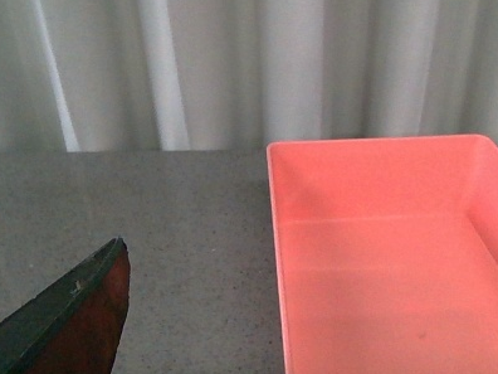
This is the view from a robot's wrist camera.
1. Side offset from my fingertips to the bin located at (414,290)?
right: 11.5 cm
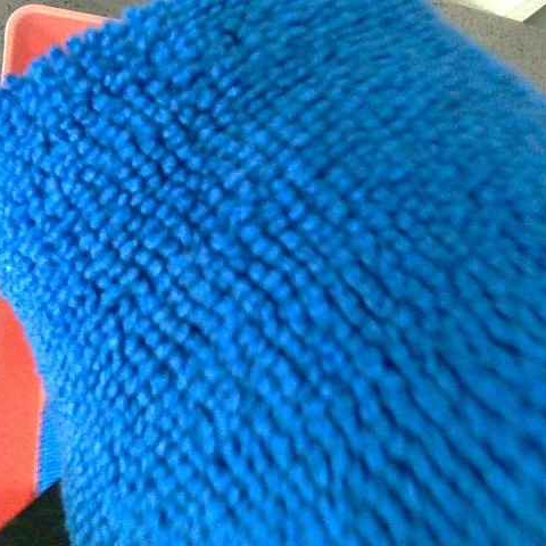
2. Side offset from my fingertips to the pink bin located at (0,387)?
left: 12.3 cm
